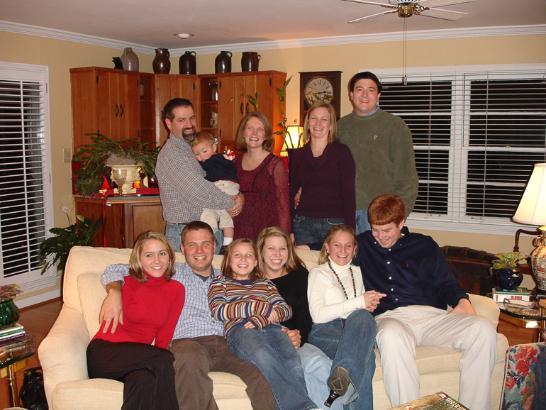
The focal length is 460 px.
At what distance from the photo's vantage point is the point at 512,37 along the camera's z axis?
15.6 ft

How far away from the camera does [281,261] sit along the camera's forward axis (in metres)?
2.52

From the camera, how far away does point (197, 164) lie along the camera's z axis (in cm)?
280

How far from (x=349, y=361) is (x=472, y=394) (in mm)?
642

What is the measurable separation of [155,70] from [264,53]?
140 centimetres

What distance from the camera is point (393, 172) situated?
289cm

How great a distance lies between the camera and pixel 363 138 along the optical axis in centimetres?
290

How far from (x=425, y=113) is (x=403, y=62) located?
0.62 meters

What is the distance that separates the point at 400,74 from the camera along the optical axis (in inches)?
206

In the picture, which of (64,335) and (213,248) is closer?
(64,335)

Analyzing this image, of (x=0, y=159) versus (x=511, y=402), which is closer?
(x=511, y=402)

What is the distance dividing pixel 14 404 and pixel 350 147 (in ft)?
7.62

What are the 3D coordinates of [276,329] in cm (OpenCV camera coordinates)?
(2, 63, 233)

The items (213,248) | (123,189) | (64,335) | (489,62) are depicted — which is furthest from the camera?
(489,62)

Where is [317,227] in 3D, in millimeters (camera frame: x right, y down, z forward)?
(271, 137, 2828)

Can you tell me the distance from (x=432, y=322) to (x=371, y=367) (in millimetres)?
497

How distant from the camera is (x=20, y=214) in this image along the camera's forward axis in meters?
4.78

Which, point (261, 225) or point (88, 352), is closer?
point (88, 352)

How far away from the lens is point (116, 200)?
404 centimetres

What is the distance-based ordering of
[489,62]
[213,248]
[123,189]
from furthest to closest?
[489,62] → [123,189] → [213,248]

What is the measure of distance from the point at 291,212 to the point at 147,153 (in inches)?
82.4

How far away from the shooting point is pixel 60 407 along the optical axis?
194 centimetres

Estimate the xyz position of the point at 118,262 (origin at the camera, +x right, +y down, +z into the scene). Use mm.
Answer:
(-867, 319, 2584)
